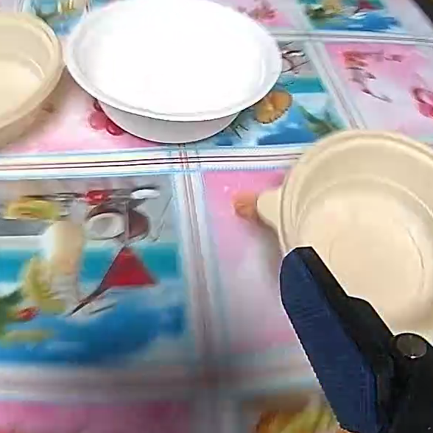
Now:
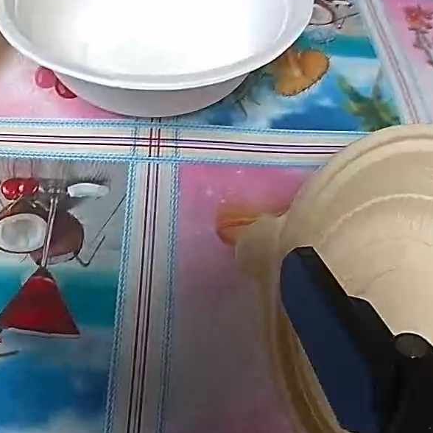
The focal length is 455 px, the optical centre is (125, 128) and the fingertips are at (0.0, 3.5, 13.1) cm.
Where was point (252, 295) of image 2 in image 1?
[265, 248]
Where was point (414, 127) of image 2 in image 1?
[356, 131]
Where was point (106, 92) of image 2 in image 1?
[154, 125]
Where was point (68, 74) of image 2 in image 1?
[131, 112]
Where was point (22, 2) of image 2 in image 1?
[83, 68]
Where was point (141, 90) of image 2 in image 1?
[179, 121]
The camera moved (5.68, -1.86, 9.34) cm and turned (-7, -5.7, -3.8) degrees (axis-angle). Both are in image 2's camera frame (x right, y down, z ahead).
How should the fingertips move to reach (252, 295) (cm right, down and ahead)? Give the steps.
Same point in image 1: (265, 248)
Lens distortion: noticeable, but triangulation still works here
Corrected for the turn = (265, 248) rotated by (7, 5.7, 3.8) degrees = (305, 204)
Parallax in y = 204 − 295 = -91 px
Pixels from centre = 204 − 128 = 76 px
Depth = (focal length × move down − pixels from centre × move ahead) ÷ parallax = (455 × (-1.86) − 76 × 9.34) ÷ (-91) = (-846.3 − 709.84) ÷ (-91) = -1556.14 ÷ (-91) = 17.1 cm
Right of the camera ≈ 5.2 cm
Down from the camera ≈ 6.8 cm
Offset = (right, down, depth) − fingertips = (5.2, 6.8, 17.1) − (0.0, 3.5, 13.1) = (5.2, 3.3, 4.0) cm
Is that point where the fingertips would close? no
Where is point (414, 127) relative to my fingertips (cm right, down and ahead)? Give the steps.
Same point in image 1: (356, 131)
Lens distortion: too large to triangulate
Depth ≈ 15.1 cm
Right of the camera ≈ 11.2 cm
Down from the camera ≈ -0.1 cm
Offset = (right, down, depth) − fingertips = (11.2, -0.1, 15.1) − (0.0, 3.5, 13.1) = (11.2, -3.6, 2.0) cm
Is that point where the fingertips would close? no
